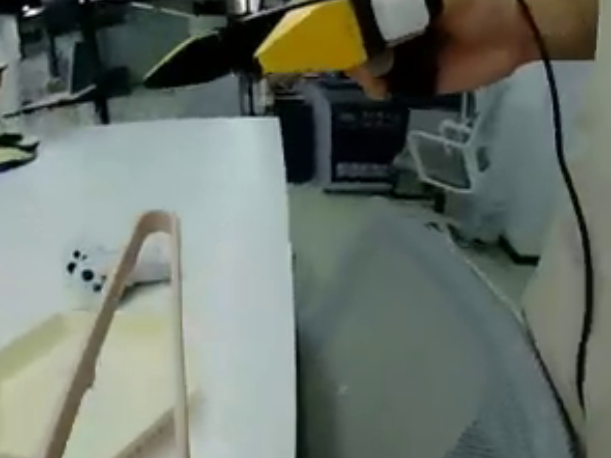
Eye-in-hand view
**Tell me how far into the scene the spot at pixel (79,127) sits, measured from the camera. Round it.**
approx. 1.6 m

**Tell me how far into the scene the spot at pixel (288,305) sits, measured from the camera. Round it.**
approx. 0.5 m

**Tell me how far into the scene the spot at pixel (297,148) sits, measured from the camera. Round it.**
approx. 3.2 m

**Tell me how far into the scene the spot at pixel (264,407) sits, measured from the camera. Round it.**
approx. 0.4 m

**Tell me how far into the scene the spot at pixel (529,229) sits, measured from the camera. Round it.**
approx. 2.2 m

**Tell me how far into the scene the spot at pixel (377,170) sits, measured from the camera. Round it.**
approx. 3.0 m

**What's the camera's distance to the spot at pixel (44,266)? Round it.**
approx. 0.6 m

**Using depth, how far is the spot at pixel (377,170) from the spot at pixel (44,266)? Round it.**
approx. 2.6 m

